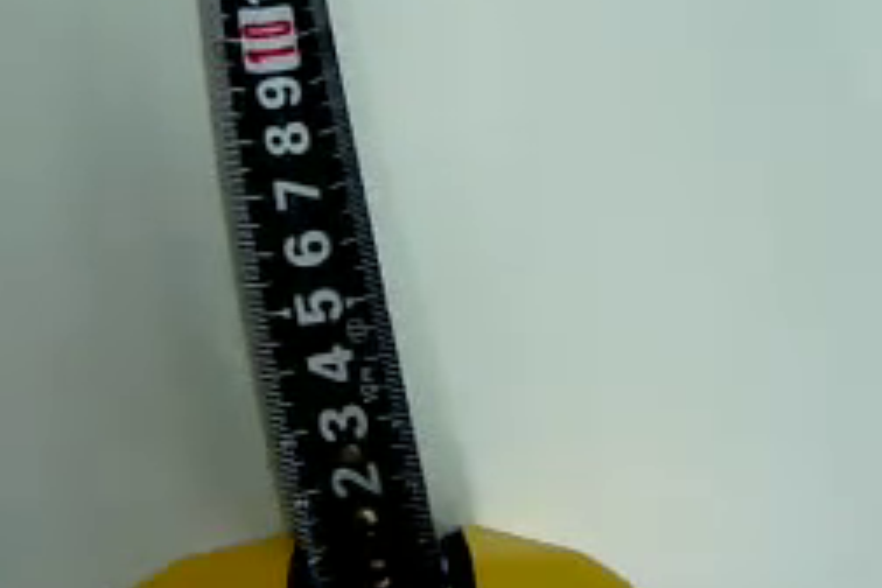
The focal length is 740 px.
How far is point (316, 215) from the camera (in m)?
0.12
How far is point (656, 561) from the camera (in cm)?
12.4
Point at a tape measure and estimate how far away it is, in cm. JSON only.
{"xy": [320, 327], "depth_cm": 11.9}
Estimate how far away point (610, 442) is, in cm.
13.0
